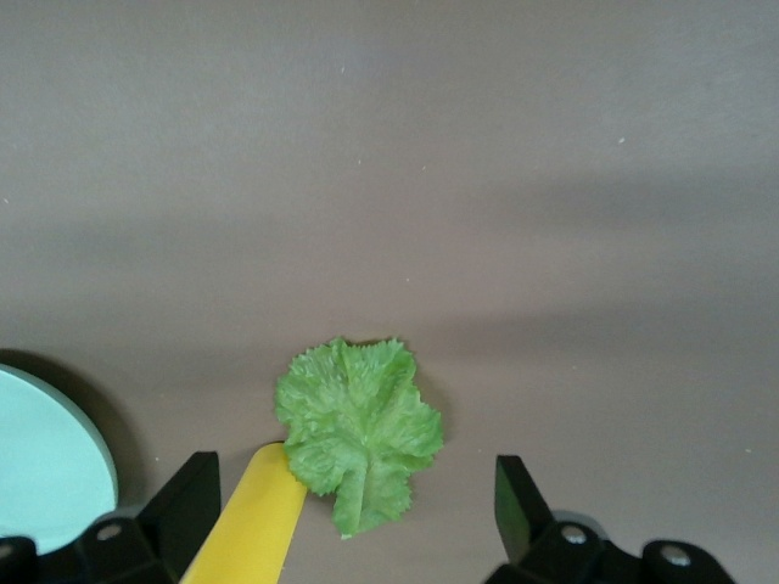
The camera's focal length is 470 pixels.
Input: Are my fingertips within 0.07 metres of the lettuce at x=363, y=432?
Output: No
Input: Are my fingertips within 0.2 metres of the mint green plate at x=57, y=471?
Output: No
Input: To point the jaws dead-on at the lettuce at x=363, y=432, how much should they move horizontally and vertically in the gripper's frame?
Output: Left by 0.008 metres, down by 0.057 metres
